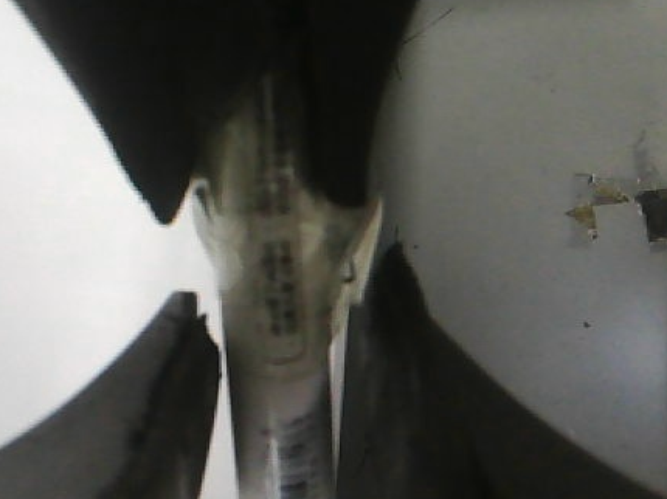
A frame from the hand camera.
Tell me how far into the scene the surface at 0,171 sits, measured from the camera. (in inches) 11.4
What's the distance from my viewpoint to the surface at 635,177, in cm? 103.5
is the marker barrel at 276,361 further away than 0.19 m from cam No
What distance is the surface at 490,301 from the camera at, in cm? 105.8
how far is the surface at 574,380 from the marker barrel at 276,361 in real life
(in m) 0.959
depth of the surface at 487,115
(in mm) 1126
